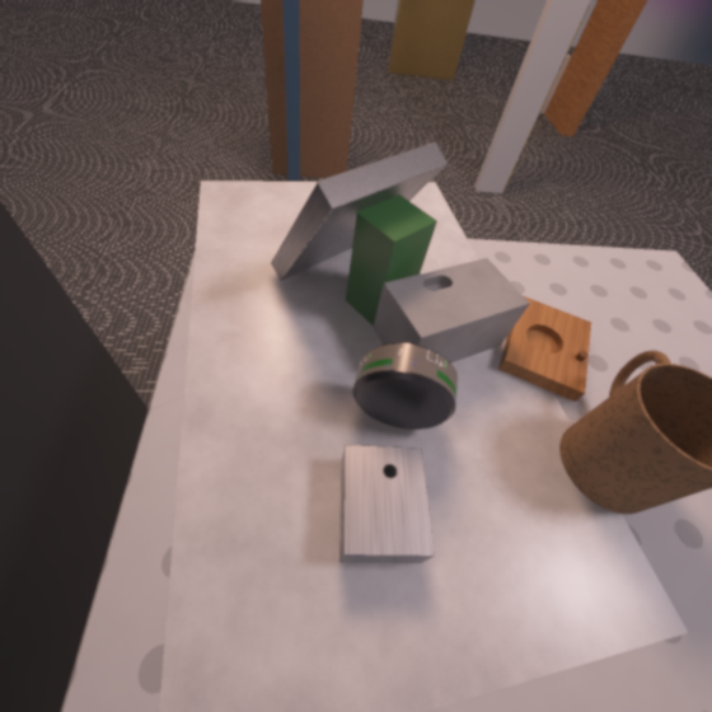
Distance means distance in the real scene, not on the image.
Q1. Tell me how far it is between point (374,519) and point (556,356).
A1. 261 millimetres

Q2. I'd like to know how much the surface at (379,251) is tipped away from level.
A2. 90°

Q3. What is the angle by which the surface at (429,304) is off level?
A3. 0°

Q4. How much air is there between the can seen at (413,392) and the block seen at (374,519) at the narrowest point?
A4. 27 millimetres

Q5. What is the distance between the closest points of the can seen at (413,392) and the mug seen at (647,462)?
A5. 113 millimetres

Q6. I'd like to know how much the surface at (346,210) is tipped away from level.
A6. 60°

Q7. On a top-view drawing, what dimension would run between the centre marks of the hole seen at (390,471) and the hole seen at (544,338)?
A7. 240 millimetres

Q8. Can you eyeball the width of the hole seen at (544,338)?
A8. 40 millimetres

